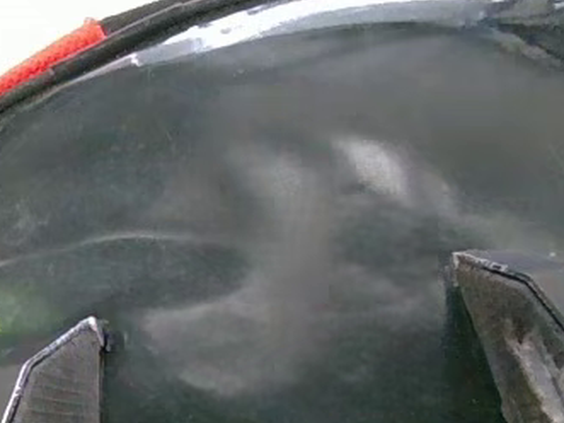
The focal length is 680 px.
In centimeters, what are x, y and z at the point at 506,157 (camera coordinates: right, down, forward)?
(3.9, -0.9, 12.5)

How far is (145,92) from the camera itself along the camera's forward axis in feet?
0.413

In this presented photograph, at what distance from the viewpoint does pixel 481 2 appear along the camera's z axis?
0.435 feet

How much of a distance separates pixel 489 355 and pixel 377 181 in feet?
0.126

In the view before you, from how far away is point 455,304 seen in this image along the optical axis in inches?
4.28

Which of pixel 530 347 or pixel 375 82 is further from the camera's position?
pixel 375 82

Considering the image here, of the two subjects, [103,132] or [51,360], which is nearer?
[51,360]

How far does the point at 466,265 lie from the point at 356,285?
0.057ft

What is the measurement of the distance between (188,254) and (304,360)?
2.7 centimetres

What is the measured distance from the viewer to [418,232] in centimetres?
11.7

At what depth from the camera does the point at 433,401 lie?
101 millimetres

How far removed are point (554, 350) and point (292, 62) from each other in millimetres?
73

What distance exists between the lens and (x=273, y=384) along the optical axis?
10.4 centimetres

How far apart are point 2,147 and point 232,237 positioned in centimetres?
4.6

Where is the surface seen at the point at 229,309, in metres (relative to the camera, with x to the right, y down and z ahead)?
(-0.009, 0.016, 0.110)

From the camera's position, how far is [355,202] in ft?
0.391

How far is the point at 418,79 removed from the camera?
12.7cm

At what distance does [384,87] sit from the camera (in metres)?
0.127

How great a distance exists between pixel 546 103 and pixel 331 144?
0.126 ft

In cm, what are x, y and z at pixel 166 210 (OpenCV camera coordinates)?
(-2.1, 0.0, 12.0)

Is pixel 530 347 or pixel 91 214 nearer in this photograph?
pixel 530 347
